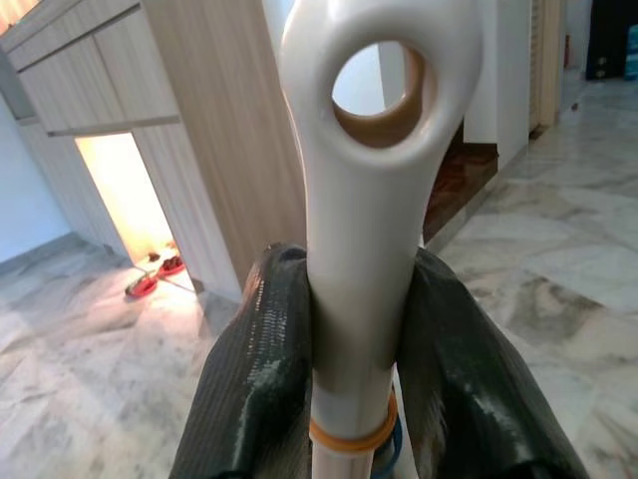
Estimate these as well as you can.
> What depth does the camera see point (365, 452) at, in inches? A rough figure will do.
Around 4 inches.
> What depth does the camera see point (325, 314) at, in inches? A rough figure will do.
Around 3 inches.
> What depth does the camera see point (319, 218) at, in inches? A rough figure will do.
Around 3 inches.
> What depth does the camera see point (374, 274) at, in inches? A rough figure will do.
Around 3 inches.
> What depth does the camera see point (169, 419) at, in inches? A rough figure will do.
Around 45 inches.
> What depth does the camera see point (383, 289) at, in inches? A rough figure will do.
Around 3 inches.
> How far apart, point to point, are point (365, 452) and point (551, 416), in inches? A rough figure will do.
Around 2 inches.
